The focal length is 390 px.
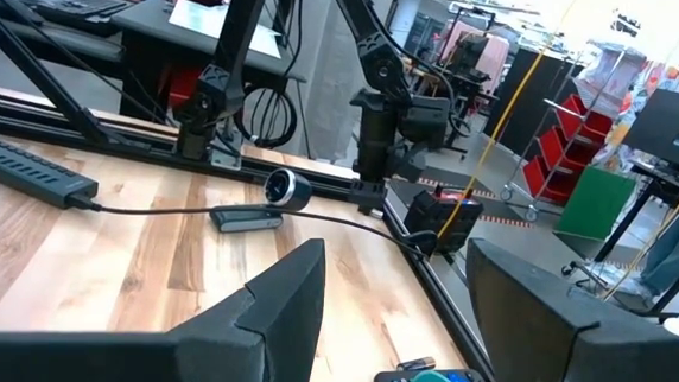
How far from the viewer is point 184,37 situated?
3.056 feet

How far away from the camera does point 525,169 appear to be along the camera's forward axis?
14.389 ft

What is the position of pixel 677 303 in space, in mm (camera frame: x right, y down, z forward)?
(2615, 869, 2801)

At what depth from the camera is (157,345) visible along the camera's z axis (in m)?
0.037

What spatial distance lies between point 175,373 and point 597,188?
454.7 centimetres

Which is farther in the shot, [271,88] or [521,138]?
[521,138]

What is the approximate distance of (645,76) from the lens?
3397 millimetres

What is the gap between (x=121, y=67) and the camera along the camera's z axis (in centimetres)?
93.3

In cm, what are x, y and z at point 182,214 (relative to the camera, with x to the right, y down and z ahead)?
(-22.4, 3.3, 55.8)

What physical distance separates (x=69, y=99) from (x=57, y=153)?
0.274ft

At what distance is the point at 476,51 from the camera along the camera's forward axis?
4.816 meters

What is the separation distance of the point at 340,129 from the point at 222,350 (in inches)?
104.90

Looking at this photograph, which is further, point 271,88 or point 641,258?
point 641,258

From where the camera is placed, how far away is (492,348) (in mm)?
85

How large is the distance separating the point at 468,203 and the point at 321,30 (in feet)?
4.669

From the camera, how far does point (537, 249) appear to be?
3345mm

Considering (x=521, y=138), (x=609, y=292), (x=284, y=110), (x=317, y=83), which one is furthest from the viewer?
(x=521, y=138)

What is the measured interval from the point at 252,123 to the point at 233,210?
106.0 cm

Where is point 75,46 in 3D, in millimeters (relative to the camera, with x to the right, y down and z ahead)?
(-592, -324, 883)

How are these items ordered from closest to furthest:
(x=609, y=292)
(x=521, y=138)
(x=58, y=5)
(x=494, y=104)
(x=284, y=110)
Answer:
(x=58, y=5) → (x=284, y=110) → (x=609, y=292) → (x=521, y=138) → (x=494, y=104)

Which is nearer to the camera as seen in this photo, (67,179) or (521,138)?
(67,179)

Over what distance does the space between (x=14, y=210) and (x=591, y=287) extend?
11.245ft

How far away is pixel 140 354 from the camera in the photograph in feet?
0.118
